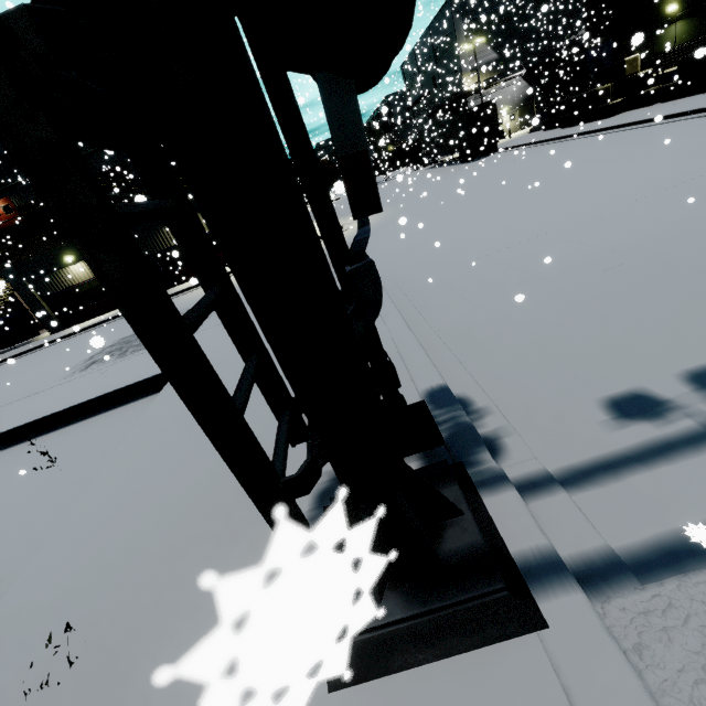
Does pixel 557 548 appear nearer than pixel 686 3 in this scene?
Yes

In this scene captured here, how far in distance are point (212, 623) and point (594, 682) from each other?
8.38 feet

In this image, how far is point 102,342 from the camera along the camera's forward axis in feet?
10.7

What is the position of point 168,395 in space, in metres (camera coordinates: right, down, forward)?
(-3.83, 0.88, 7.31)

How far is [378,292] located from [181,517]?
334cm

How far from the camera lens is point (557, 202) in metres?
10.8

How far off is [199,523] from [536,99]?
185 feet

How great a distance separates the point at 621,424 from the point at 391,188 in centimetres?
3907

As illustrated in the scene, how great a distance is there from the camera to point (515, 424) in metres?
3.80

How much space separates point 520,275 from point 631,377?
12.5 feet

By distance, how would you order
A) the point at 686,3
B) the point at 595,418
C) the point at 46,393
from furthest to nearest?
1. the point at 686,3
2. the point at 46,393
3. the point at 595,418

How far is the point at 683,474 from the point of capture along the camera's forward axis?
2779mm

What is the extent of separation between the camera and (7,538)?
5648mm

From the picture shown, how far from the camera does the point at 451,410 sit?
3.86 m

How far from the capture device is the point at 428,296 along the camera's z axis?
782 centimetres

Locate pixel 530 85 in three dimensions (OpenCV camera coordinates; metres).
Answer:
(21.25, -32.11, 42.38)

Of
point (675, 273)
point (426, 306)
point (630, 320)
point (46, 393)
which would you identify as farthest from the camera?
point (46, 393)

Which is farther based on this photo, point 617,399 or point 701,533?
point 617,399

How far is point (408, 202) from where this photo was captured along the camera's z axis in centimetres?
2273

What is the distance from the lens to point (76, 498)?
599 centimetres

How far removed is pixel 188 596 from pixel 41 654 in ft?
4.44

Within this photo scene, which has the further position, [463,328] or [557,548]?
[463,328]

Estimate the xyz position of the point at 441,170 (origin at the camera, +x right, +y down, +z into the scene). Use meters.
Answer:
(8.81, -18.12, 35.03)
